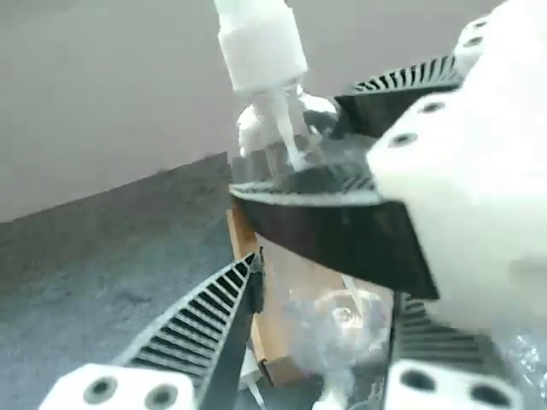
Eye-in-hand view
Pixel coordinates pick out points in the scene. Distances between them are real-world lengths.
How far do you reckon the point at x=320, y=86 is from the point at x=220, y=294?

~41.2 centimetres

Which is closer: the point at x=343, y=108, the point at x=338, y=84?

the point at x=343, y=108

Need to know if the point at x=320, y=86 is further from the camera than the point at x=220, y=294. Yes or no?

yes

Give the depth of the point at x=210, y=310 relative to the camera.

~10.3 centimetres

Give me the depth of the point at x=70, y=271.

~38.9 centimetres

depth of the point at x=491, y=367

~7.6 centimetres

